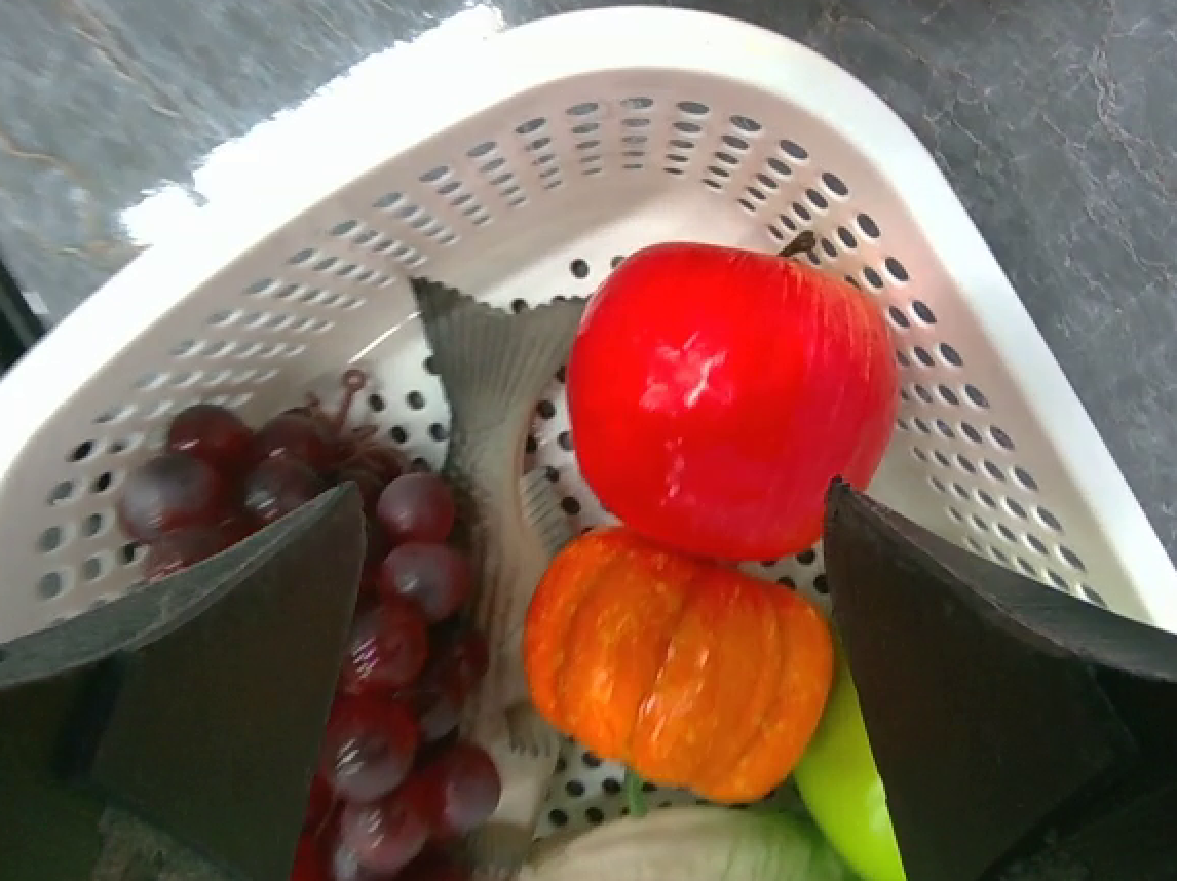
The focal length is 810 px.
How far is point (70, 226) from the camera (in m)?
0.243
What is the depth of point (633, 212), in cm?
23.3
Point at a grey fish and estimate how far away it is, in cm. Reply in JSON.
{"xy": [487, 417], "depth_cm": 23.2}
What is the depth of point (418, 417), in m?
0.245
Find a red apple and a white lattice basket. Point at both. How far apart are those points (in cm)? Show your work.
Red apple: pixel (730, 397), depth ≈ 16.8 cm
White lattice basket: pixel (627, 130), depth ≈ 18.2 cm
Difference across the image ≈ 6.4 cm
Depth difference = 18.2 - 16.8 = 1.4 cm
Distance = √(difference across the image² + depth difference²) = √(6.4² + 1.4²) = 6.6 cm
